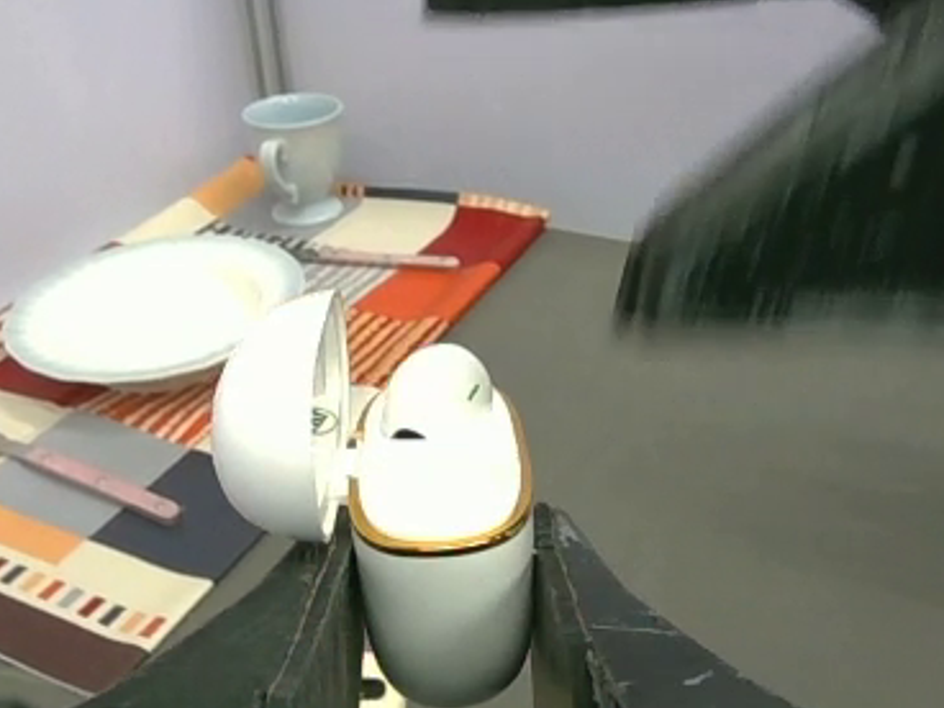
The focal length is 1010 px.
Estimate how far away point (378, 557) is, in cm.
11.7
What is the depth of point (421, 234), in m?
0.848
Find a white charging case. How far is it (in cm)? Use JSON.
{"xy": [437, 498], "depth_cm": 11.9}
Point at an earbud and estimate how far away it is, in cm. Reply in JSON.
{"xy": [437, 391], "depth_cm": 13.6}
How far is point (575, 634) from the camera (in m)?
0.097
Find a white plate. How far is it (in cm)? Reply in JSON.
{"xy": [157, 311], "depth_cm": 73.6}
